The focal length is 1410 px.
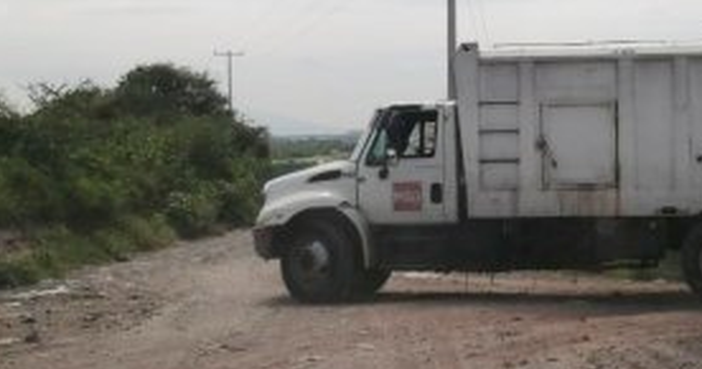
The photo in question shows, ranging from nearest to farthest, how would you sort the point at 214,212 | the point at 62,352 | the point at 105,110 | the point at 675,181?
the point at 62,352
the point at 675,181
the point at 214,212
the point at 105,110

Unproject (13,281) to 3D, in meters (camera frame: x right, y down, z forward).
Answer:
(-4.86, 1.39, 21.31)

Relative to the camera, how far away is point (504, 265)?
17551 millimetres

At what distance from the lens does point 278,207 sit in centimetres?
1806

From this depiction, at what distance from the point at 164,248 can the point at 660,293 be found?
1532 centimetres

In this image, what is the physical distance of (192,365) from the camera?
40.2 ft

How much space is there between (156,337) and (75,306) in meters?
4.35

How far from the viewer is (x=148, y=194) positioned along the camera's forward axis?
35209mm

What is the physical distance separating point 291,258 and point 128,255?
10.8 m

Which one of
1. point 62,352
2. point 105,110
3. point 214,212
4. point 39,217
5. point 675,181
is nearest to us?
point 62,352

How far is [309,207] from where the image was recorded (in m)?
17.8

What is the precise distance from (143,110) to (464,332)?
1897 inches

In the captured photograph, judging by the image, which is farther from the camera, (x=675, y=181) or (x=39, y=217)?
(x=39, y=217)

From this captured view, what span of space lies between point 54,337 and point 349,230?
4088 millimetres

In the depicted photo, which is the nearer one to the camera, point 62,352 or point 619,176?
point 62,352

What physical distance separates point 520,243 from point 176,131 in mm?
29840

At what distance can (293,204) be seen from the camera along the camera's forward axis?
59.0ft

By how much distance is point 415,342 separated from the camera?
1345 cm

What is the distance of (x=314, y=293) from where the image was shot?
58.6 ft

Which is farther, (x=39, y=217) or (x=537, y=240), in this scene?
(x=39, y=217)

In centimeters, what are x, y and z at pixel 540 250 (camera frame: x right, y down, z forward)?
(234, 82, 1745)

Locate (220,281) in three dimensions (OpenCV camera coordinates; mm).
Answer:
(-2022, 1500, 22558)

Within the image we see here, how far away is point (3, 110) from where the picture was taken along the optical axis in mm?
29413
